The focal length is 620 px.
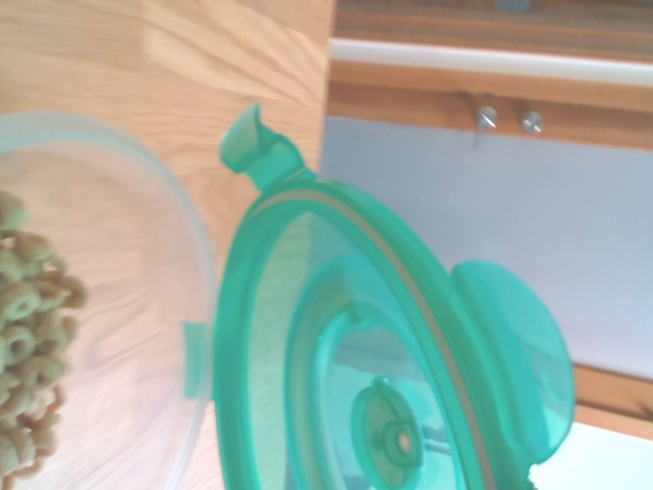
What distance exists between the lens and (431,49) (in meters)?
1.308

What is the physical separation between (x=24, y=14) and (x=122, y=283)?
0.461 ft

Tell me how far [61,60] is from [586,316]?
1398mm

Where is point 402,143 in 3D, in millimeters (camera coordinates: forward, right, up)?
(1450, 175, 225)

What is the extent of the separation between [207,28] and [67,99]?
0.122 m

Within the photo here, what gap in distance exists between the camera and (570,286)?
1.435 meters

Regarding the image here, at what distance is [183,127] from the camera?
0.371 m

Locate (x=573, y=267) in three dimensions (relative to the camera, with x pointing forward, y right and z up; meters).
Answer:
(1.420, 0.561, -0.065)

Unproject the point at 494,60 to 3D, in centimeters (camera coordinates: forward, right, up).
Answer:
(129.3, 34.6, 37.1)

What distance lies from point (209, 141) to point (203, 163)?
0.015m

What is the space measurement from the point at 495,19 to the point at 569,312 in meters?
0.685

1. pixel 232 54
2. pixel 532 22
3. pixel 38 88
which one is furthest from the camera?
pixel 532 22

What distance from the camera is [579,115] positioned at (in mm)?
1328

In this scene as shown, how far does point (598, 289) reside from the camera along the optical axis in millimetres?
1419

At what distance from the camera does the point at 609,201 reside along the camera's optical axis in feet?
4.444

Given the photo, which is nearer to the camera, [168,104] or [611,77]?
[168,104]

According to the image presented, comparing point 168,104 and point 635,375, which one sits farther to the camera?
point 635,375

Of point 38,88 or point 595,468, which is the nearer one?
point 38,88

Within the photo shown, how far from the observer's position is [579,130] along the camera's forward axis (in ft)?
4.382

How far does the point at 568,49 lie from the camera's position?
4.026 ft

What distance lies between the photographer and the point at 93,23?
28.8 centimetres

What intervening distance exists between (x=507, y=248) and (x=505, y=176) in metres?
0.172

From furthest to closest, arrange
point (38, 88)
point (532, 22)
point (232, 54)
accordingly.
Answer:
point (532, 22) → point (232, 54) → point (38, 88)
